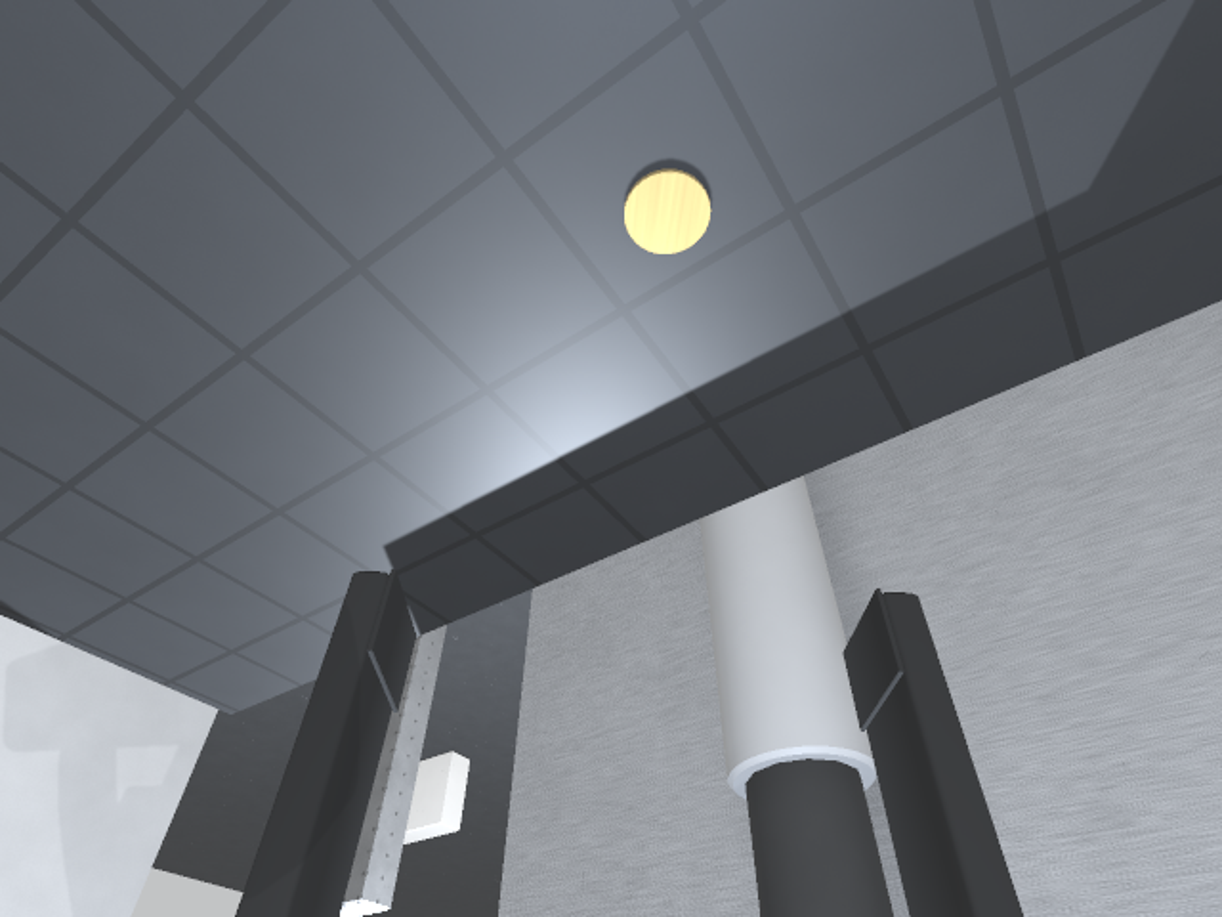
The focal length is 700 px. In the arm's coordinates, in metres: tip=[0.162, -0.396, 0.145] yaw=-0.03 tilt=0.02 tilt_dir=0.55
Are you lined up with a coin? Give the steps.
Coin: at (667, 211)
Where the gripper would land: (627, 270)
Offset right in the picture ≈ 0.009 m
Offset up in the picture ≈ 0.019 m
Picture right, in the arm's axes = (cos(yaw), sin(yaw)) = (cos(-0.03), sin(-0.03)) = (1.000, -0.030)
Picture up, in the arm's axes = (-sin(yaw), cos(yaw)) = (0.030, 1.000)
Move = offset right × picture right + offset up × picture up = 0.009 × (1.000, -0.030) + 0.019 × (0.030, 1.000) = (0.010, 0.019) m
Target = tip + move = (0.162, -0.396) + (0.010, 0.019) = (0.172, -0.377) m
Length of the move = √(0.010² + 0.019²) = 0.021 m
Lined up (within 0.02 m)? 0.021 ≥ 0.02, so no
